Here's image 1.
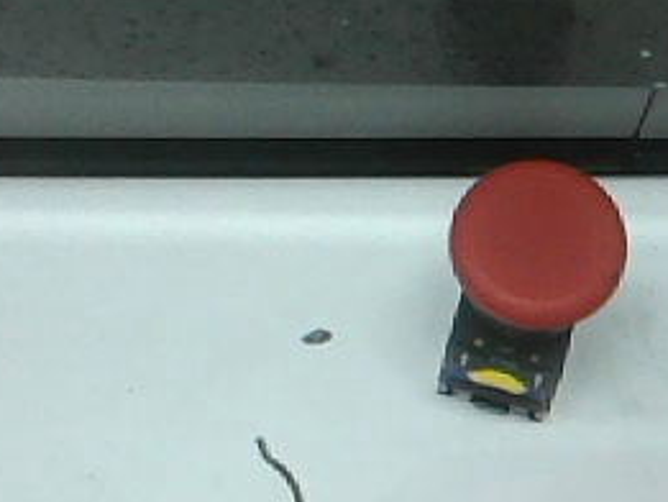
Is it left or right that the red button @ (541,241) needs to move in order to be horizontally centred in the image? left
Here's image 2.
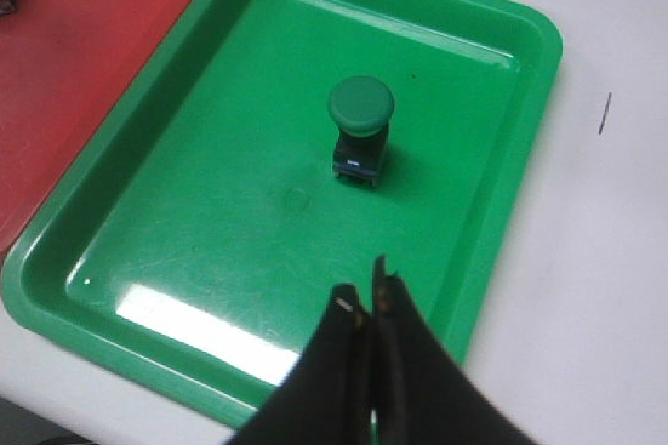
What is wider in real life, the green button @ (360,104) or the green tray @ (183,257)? the green tray
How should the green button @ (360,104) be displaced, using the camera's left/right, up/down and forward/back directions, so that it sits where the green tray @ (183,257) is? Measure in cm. left: 10.9 cm / down: 9.2 cm / forward: 3.4 cm
